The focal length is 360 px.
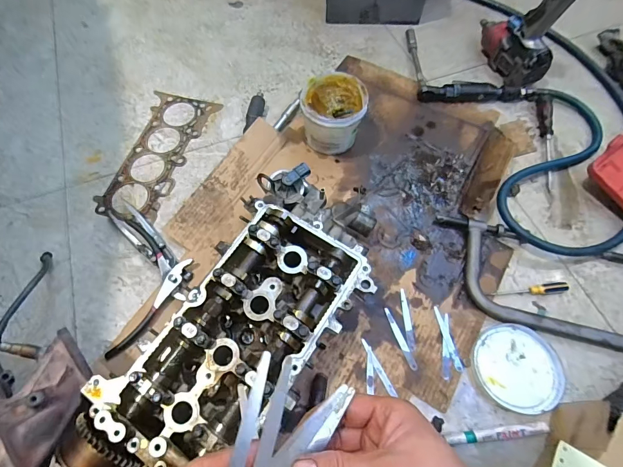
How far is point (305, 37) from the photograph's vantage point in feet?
2.932

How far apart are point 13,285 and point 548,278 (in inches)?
36.07

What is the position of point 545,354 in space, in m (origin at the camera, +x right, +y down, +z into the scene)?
(0.345, 0.179, 0.563)

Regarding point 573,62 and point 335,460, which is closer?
point 335,460

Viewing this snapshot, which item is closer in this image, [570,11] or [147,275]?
[147,275]

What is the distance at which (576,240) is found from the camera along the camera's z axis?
2.142 ft

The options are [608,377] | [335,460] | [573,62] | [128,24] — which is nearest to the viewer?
[335,460]

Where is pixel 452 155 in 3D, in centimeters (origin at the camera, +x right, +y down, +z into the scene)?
(27.3, -15.3, 73.0)

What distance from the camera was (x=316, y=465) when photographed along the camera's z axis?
0.744 ft

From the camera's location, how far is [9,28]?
0.930m

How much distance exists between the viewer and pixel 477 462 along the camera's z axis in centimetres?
51.6

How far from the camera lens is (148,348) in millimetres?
436

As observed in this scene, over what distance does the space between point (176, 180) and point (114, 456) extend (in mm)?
488

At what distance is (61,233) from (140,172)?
18.6 centimetres

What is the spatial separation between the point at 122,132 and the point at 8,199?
0.862 feet

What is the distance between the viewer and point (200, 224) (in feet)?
2.115

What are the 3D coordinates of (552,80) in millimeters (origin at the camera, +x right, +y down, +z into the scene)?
(519, -331, 824)

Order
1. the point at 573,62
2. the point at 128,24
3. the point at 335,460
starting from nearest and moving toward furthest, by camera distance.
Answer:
1. the point at 335,460
2. the point at 573,62
3. the point at 128,24

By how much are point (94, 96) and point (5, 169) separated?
252 mm

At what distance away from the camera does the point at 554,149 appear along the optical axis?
738mm

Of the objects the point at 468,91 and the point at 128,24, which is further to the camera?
the point at 128,24

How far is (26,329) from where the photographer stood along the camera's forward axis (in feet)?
1.861

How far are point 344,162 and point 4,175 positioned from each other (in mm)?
704
